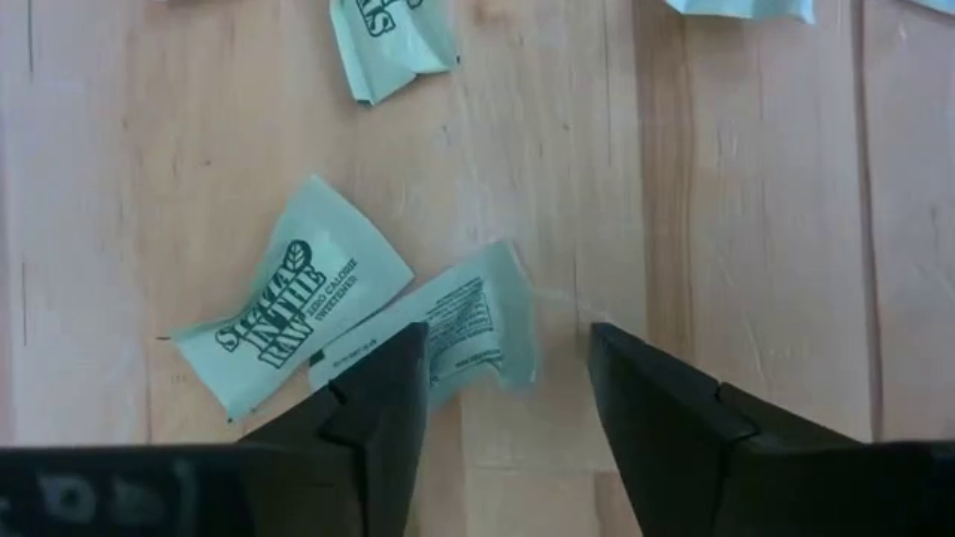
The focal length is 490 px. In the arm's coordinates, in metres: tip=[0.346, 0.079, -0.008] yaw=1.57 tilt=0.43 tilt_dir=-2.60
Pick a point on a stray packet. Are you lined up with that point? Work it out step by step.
Stray packet: at (333, 273)
Going straight down, the gripper lands at: (522, 348)
Gap right in the image ≈ -0.046 m
Gap up in the image ≈ 0.017 m
Image right, in the arm's axes = (cos(yaw), sin(yaw)) = (cos(1.57), sin(1.57)) = (0.001, 1.000)
Image up, in the arm's axes = (-sin(yaw), cos(yaw)) = (-1.000, 0.001)
Move = gap right × image right + gap up × image up = -0.046 × (0.001, 1.000) + 0.017 × (-1.000, 0.001) = (-0.017, -0.046) m
New position = tip + move = (0.346, 0.079) + (-0.017, -0.046) = (0.329, 0.033) m
Distance to move = √((-0.017)² + (-0.046)²) = 0.049 m
Lined up (within 0.02 m)? 0.049 ≥ 0.02, so no
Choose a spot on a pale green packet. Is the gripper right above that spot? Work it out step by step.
Pale green packet: at (393, 32)
Going straight down, the gripper lands at: (522, 348)
Gap right in the image ≈ -0.030 m
Gap up in the image ≈ 0.074 m
Image right, in the arm's axes = (cos(yaw), sin(yaw)) = (cos(1.57), sin(1.57)) = (0.001, 1.000)
Image up, in the arm's axes = (-sin(yaw), cos(yaw)) = (-1.000, 0.001)
Move = gap right × image right + gap up × image up = -0.030 × (0.001, 1.000) + 0.074 × (-1.000, 0.001) = (-0.074, -0.030) m
New position = tip + move = (0.346, 0.079) + (-0.074, -0.030) = (0.272, 0.049) m
Distance to move = √((-0.074)² + (-0.030)²) = 0.080 m
Lined up (within 0.02 m)? 0.080 ≥ 0.02, so no
